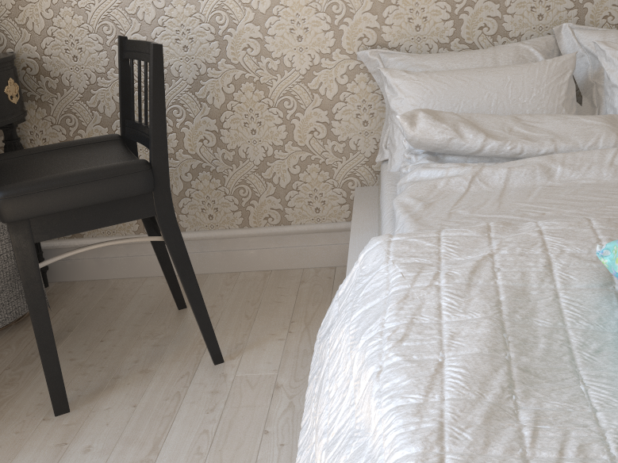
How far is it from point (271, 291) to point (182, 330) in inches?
13.1

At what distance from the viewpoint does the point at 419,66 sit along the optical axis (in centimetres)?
202

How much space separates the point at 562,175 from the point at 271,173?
106 centimetres

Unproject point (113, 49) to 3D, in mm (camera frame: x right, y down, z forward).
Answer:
(-635, -590, 2242)

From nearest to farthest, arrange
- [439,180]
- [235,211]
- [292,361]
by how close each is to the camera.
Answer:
[439,180] < [292,361] < [235,211]

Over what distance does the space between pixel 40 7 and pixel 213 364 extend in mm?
1268

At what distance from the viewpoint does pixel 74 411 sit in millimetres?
1777

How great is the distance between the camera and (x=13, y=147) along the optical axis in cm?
232

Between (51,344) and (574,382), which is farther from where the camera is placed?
(51,344)

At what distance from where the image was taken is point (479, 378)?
2.67 ft

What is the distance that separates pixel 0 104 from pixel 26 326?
70 cm

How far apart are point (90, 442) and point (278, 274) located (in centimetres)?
92

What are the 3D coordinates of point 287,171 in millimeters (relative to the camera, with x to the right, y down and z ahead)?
(-72, -201, 2338)

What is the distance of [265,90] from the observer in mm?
2245

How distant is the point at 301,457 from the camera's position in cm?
112

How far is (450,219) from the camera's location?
140 centimetres

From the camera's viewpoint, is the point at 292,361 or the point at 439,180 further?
the point at 292,361

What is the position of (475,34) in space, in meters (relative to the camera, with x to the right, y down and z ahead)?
(0.52, -0.61, 2.12)

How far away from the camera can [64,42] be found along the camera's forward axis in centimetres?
225

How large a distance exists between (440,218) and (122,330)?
1155 mm

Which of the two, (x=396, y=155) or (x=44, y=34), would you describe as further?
(x=44, y=34)

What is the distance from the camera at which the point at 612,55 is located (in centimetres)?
185

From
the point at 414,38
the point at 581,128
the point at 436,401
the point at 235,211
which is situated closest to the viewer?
the point at 436,401
